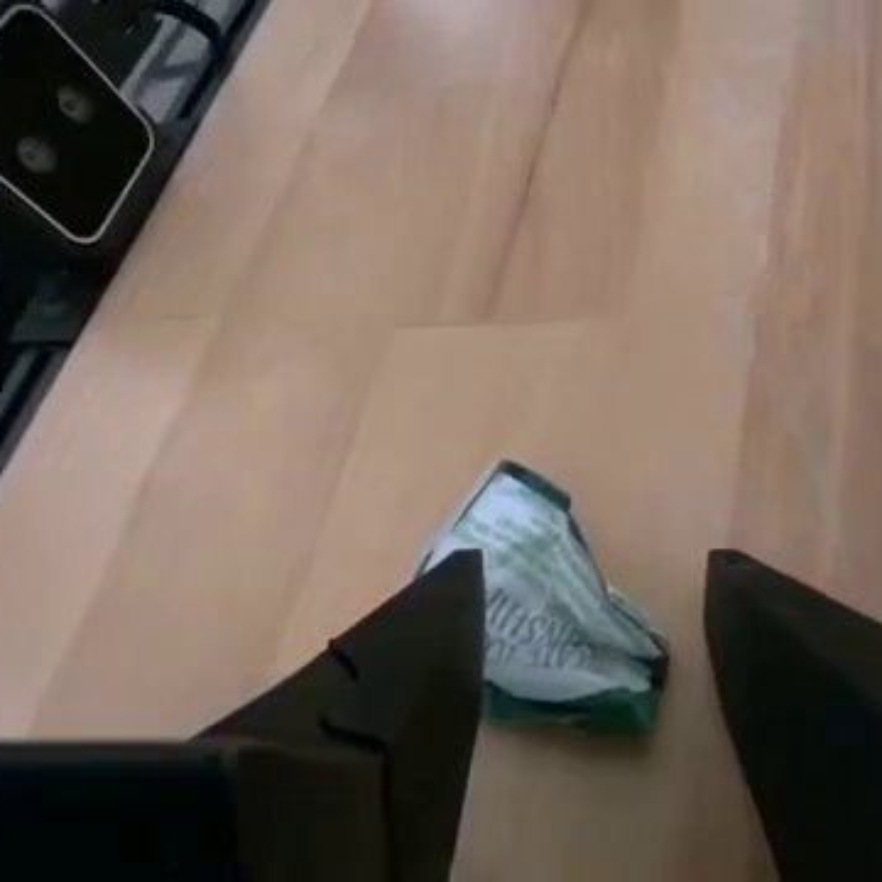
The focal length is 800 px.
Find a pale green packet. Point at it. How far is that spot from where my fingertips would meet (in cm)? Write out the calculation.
Where the fingertips would meet: at (591, 580), depth ≈ 10.9 cm
Pale green packet: at (574, 648), depth ≈ 10.5 cm
Forward = object depth − fingertip depth = 10.5 − 10.9 = -0.4 cm
Right of the fingertips ≈ -0.3 cm
Down from the fingertips ≈ 0.8 cm
Total distance = √(forward² + right² + down²) = √((-0.4)² + (-0.3)² + 0.8²) = 0.9 cm
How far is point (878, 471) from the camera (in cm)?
11.2
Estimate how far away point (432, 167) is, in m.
0.181
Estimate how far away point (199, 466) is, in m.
0.159
